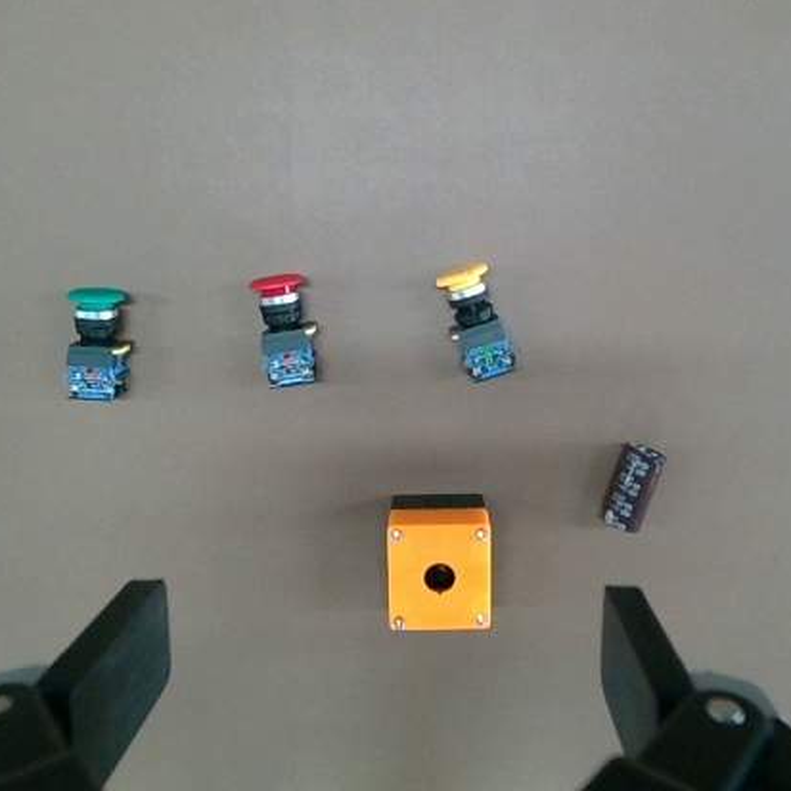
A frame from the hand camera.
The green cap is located 43.8 centimetres from the end effector's fingertips.
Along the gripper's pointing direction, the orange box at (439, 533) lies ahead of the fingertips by 33.8 centimetres.
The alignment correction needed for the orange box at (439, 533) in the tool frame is 1.3 centimetres to the right and 11.8 centimetres down.
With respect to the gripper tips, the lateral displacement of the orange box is 1.3 centimetres to the right.
